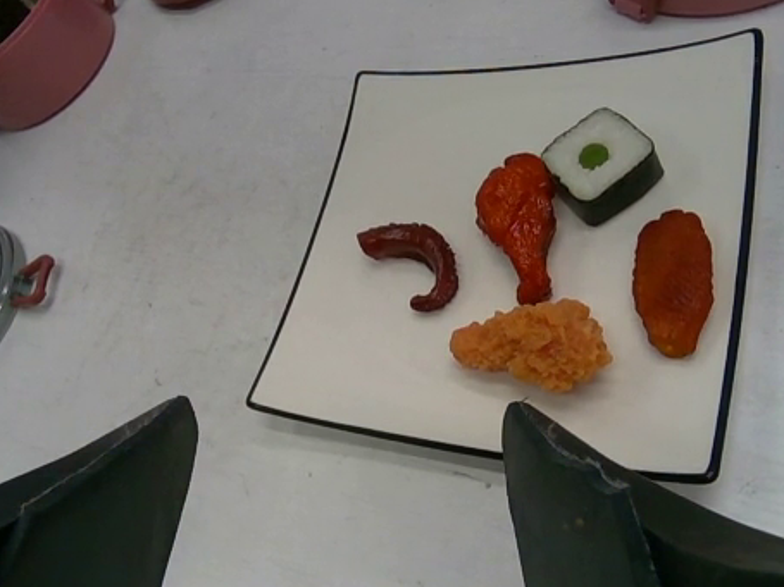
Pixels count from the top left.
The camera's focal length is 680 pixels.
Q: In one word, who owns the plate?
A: Unknown
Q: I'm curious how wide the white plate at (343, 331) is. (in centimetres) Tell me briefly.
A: Somewhere near 21.8 centimeters.
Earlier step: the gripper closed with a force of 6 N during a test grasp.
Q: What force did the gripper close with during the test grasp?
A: The gripper closed with a force of 6 N.
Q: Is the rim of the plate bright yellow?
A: No, the rim is black.
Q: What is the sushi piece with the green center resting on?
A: A white plate
